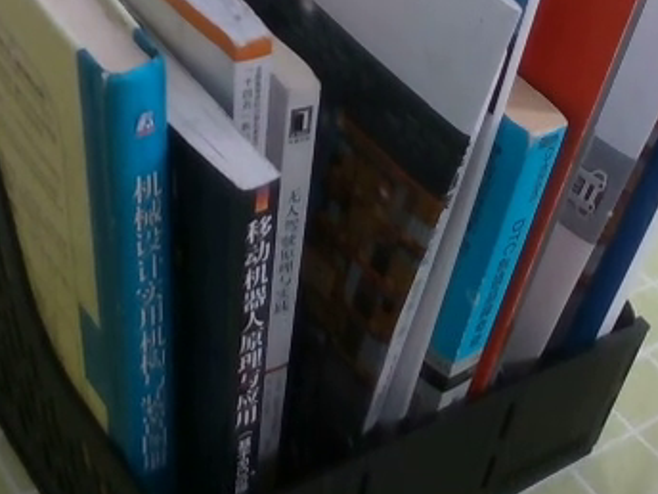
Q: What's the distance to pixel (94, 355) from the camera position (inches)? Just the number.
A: 17.0
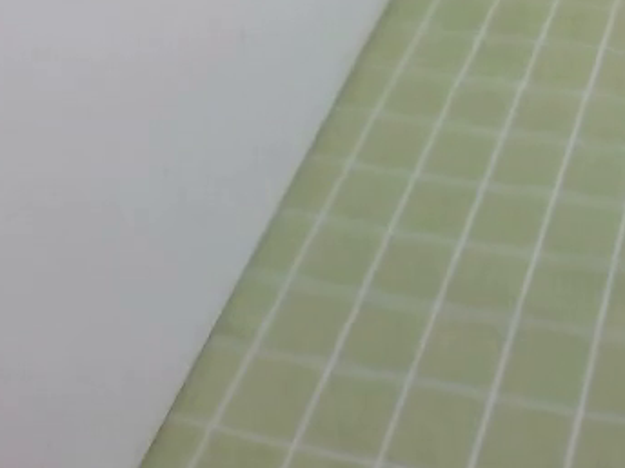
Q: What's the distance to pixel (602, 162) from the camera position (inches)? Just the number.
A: 25.9
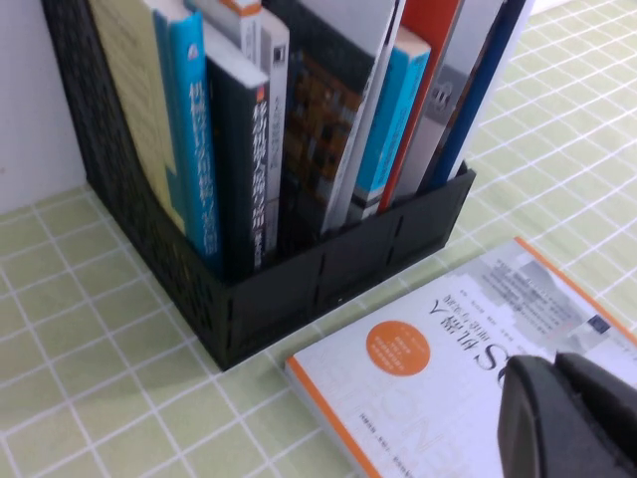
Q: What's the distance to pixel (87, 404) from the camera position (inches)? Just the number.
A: 17.8
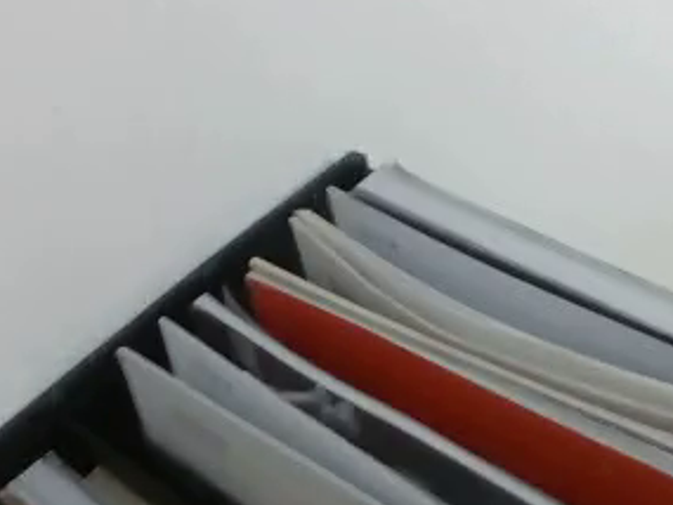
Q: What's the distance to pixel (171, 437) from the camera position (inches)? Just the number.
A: 19.5
